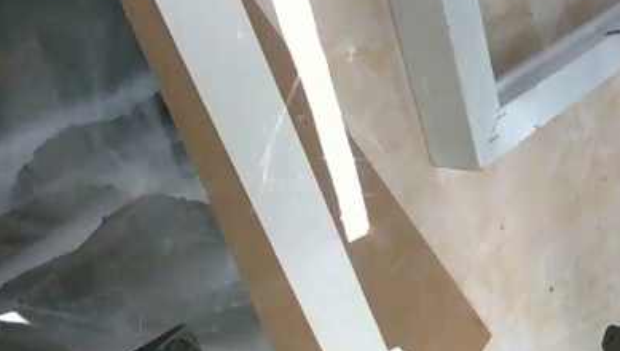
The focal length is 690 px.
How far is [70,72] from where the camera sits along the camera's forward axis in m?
0.187

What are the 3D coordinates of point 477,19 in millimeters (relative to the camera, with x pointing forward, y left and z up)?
(245, -59, 55)

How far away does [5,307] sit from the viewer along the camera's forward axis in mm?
180

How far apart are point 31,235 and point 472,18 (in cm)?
15.7

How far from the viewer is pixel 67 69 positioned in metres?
0.186

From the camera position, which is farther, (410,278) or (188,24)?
(410,278)

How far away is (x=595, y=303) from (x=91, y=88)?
293 mm

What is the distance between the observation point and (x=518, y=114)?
26.5 cm

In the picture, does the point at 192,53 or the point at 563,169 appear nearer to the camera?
the point at 192,53

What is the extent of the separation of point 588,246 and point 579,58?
11.7 centimetres

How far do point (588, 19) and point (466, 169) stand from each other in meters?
0.128

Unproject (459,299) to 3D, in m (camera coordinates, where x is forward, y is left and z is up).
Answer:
(0.290, -0.065, -0.053)

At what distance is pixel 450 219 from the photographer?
0.283 metres

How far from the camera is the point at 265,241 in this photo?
8.88 inches

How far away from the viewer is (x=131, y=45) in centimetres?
19.6

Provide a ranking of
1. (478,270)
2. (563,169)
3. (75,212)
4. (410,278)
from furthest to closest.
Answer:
(563,169) > (478,270) > (410,278) > (75,212)

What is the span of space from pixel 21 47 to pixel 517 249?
0.733 feet

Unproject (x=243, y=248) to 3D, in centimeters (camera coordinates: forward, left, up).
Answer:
(22.1, 2.0, -2.3)

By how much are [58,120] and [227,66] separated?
0.169 ft

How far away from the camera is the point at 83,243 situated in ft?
0.626

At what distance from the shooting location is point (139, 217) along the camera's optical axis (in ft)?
0.655

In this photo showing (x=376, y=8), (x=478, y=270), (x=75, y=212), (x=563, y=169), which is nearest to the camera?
(x=75, y=212)

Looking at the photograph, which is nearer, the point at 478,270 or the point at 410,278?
the point at 410,278
